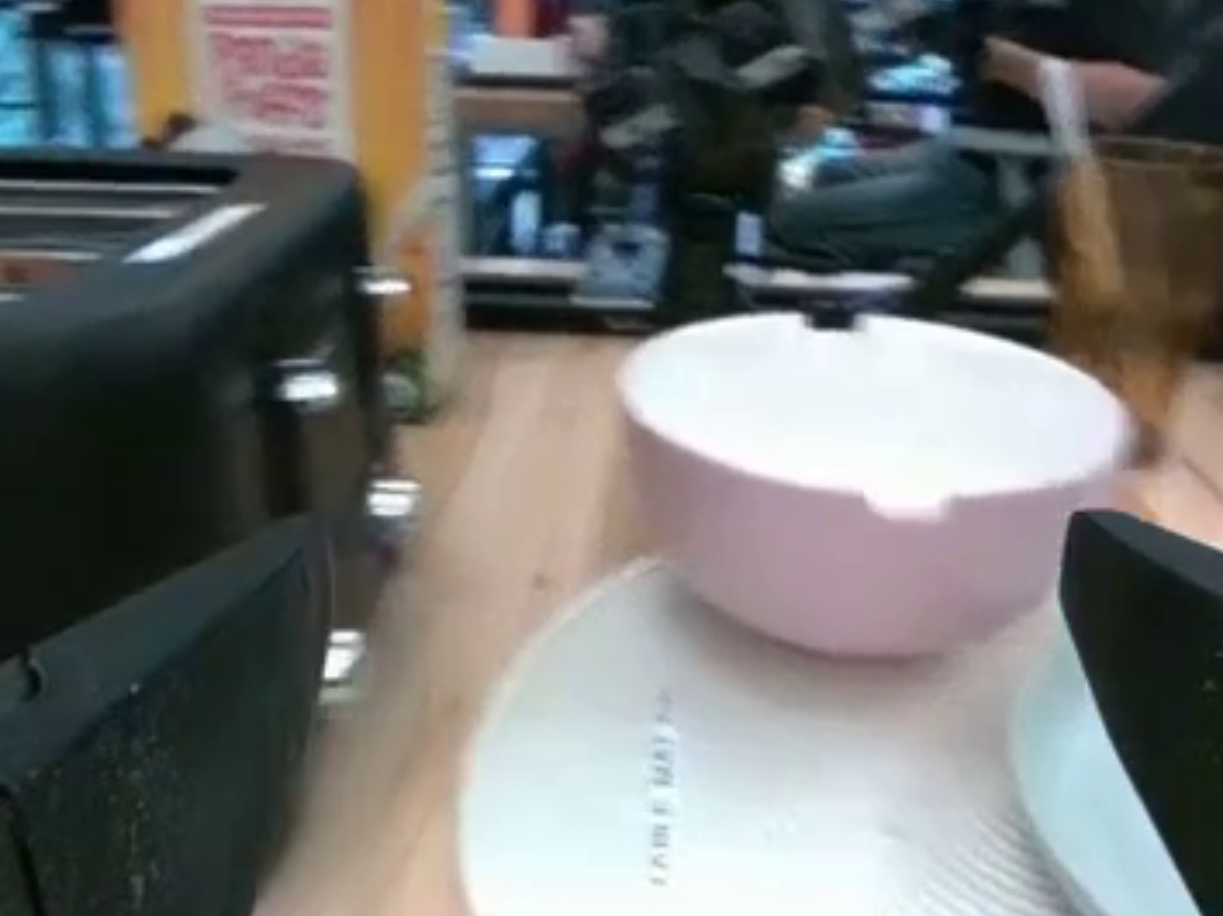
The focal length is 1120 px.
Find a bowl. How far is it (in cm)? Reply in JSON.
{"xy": [875, 451], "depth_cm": 47.7}
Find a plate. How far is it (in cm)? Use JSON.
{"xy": [744, 820], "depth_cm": 33.1}
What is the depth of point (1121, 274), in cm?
54.5
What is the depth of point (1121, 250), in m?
0.541
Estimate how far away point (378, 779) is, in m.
0.343
